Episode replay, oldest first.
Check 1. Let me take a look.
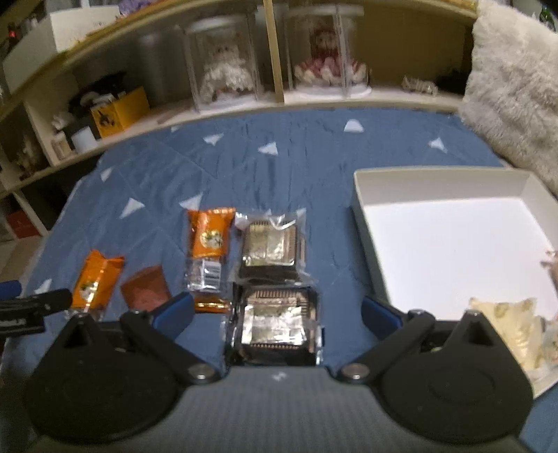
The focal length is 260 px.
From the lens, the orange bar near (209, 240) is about 0.26 metres away.
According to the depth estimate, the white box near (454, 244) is 0.25 metres from the camera.
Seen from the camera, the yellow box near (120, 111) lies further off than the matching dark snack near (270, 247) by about 0.30 metres.
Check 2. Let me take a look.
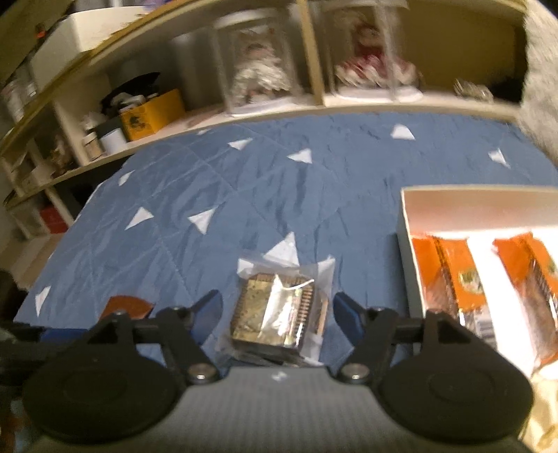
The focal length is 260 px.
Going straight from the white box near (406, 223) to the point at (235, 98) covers 0.45 metres.
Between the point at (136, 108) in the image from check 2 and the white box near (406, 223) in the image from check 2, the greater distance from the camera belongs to the point at (136, 108) in the image from check 2.
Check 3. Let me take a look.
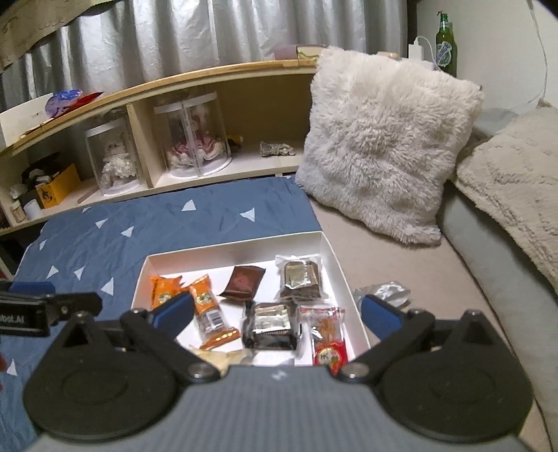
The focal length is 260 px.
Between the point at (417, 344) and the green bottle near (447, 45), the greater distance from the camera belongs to the green bottle near (447, 45).
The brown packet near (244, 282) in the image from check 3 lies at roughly 0.41 metres from the camera.
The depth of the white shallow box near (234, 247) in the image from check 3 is 0.44 metres.
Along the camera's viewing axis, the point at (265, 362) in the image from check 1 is 0.19 metres out.
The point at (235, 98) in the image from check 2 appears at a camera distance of 0.47 metres.
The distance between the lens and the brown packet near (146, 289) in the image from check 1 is 0.24 metres.
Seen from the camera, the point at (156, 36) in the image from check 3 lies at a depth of 0.61 metres.
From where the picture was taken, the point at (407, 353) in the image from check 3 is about 0.06 metres away.
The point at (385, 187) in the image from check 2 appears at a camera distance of 0.26 metres.
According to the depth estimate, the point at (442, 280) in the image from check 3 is 0.41 metres from the camera.
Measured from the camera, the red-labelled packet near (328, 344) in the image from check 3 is 0.30 metres away.
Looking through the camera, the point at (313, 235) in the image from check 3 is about 0.44 metres away.
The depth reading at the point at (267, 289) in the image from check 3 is 0.41 metres.
